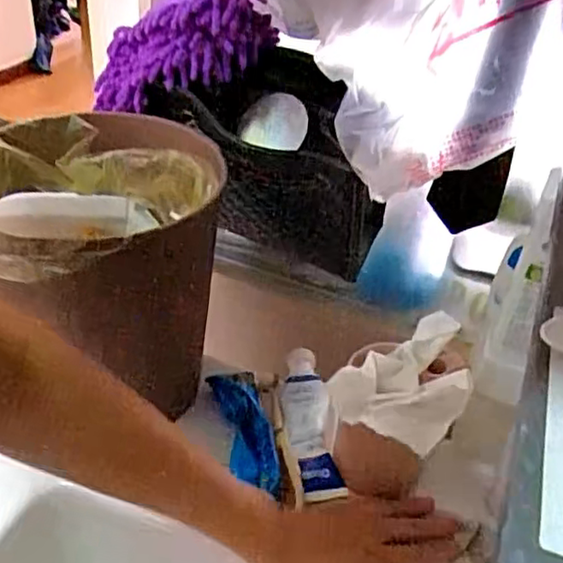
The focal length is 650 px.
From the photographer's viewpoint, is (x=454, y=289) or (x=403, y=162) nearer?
(x=403, y=162)

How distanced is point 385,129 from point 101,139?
0.889 ft

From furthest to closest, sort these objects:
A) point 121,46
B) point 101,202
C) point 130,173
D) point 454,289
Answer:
point 454,289 > point 121,46 > point 130,173 > point 101,202

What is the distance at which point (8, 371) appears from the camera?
1.158ft

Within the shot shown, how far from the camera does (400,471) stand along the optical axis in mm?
550

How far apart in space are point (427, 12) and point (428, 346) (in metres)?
0.253

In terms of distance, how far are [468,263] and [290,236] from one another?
19.5 cm

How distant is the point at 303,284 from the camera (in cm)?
80.9

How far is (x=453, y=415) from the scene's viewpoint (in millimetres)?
476

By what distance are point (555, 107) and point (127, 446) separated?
0.482 meters

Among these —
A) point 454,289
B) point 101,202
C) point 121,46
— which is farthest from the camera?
point 454,289

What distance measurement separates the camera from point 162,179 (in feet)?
1.734

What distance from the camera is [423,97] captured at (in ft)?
1.639

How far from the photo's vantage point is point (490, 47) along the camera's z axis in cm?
45.6

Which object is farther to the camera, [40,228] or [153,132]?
[153,132]

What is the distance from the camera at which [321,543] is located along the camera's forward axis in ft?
1.494

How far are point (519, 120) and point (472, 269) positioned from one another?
6.38 inches

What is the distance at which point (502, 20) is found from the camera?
1.420 feet

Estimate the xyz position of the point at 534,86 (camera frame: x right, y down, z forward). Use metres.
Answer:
(0.225, -0.173, 0.575)

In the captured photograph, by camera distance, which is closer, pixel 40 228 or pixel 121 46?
pixel 40 228

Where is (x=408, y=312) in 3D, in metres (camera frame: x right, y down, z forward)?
(0.152, 0.037, 0.775)

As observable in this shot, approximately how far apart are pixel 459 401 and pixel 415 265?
0.288 metres

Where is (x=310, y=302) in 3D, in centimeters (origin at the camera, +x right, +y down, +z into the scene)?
(3.6, 2.7, 82.0)
